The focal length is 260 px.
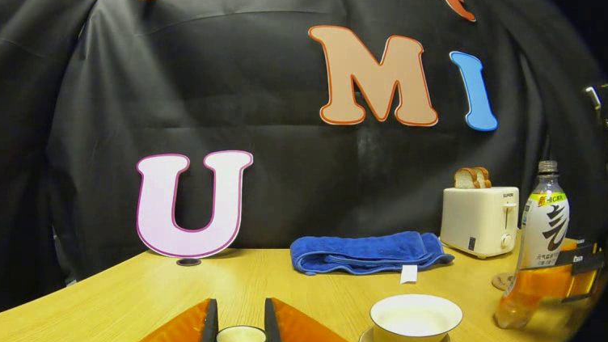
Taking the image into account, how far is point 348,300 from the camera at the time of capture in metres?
0.335

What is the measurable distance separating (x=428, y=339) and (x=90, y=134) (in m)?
0.925

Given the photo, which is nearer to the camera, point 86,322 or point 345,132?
point 86,322

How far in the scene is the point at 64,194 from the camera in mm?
555

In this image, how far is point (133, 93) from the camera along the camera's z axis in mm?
652

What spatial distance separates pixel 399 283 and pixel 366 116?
454 mm

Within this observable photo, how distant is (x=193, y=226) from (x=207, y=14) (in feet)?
2.463

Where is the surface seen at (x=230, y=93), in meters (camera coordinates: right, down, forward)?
(-0.194, -0.246, 0.664)

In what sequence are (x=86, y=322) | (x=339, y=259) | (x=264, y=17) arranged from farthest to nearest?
1. (x=264, y=17)
2. (x=339, y=259)
3. (x=86, y=322)

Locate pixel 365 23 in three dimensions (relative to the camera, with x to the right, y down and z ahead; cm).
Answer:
(22.1, -51.6, 67.3)

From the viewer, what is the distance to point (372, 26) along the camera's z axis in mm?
676

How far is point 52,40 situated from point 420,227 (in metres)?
1.443

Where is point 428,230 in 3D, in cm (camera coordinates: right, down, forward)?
(38.5, 18.8, 69.9)

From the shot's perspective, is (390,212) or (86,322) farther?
(390,212)

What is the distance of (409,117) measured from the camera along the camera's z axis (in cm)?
67.7

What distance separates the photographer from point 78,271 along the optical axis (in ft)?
1.789

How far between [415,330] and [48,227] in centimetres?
98.2

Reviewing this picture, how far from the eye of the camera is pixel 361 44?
64.2 cm

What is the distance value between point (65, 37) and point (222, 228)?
40.21 inches

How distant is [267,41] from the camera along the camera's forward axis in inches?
25.47

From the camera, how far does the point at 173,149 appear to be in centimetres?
66.0

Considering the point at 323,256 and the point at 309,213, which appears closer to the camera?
the point at 323,256

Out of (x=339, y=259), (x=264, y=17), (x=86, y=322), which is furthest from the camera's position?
(x=264, y=17)
